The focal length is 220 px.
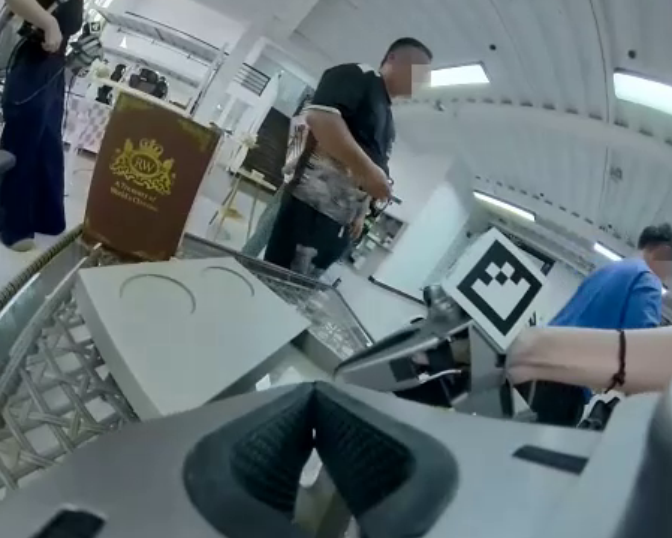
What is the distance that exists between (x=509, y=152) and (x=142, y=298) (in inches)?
154.40

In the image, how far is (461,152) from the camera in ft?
11.21

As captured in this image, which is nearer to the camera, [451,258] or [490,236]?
[490,236]

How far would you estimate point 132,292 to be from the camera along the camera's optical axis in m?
0.17

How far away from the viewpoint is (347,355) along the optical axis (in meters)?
0.44

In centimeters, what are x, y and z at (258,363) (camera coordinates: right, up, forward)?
(-7.7, -9.6, 20.9)

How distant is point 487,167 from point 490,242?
172.04 inches

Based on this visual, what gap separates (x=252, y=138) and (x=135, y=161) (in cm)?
195.6

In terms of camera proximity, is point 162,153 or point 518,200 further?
point 518,200

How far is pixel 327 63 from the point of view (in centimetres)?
276.9

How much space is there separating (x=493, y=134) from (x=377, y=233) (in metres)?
2.57

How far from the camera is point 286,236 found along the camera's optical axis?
84.3 centimetres

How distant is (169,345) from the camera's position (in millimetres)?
159

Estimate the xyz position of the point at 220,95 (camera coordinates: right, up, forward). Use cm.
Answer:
(-151.6, 240.7, 240.9)

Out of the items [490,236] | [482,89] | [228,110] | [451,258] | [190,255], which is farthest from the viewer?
[228,110]

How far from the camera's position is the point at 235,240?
2.26 metres

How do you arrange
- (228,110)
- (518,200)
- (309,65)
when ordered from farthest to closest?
(228,110) → (518,200) → (309,65)

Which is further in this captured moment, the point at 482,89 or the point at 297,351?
the point at 482,89

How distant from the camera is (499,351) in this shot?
0.14 meters

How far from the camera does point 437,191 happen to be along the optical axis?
12.493ft

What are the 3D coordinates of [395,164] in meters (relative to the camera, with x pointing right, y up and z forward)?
(1.274, 2.182, 4.459)

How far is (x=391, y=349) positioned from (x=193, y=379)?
0.547 ft

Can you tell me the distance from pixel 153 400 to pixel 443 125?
13.341 feet
